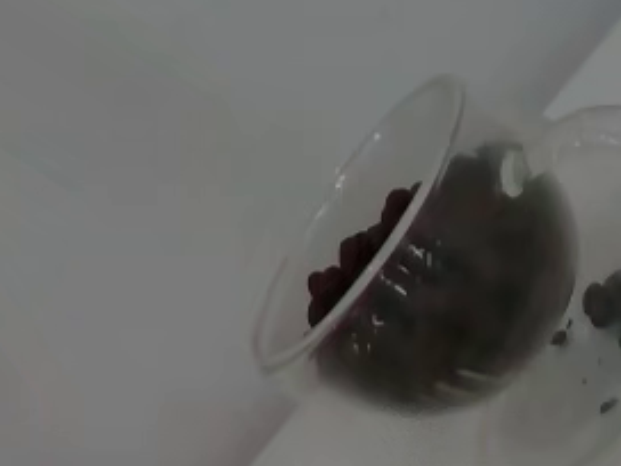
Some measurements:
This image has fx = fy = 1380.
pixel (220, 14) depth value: 51 centimeters
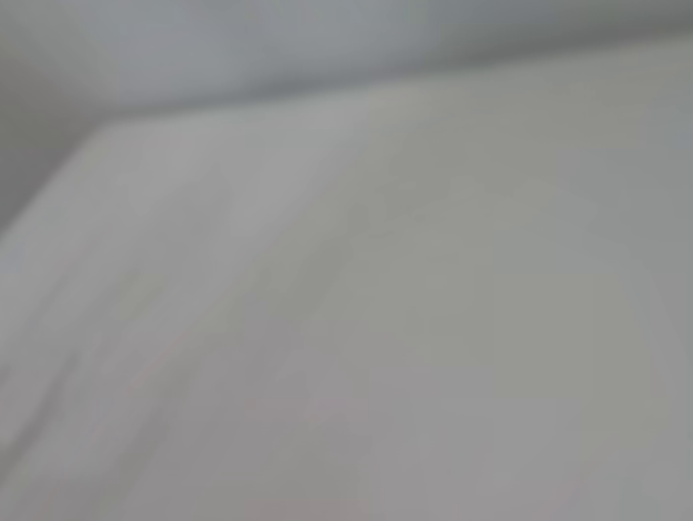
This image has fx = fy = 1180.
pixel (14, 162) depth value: 100 centimeters
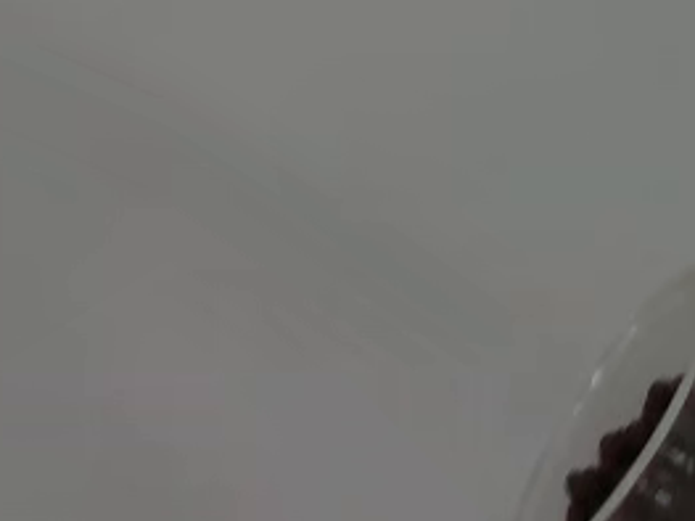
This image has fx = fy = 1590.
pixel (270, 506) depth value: 59 centimeters
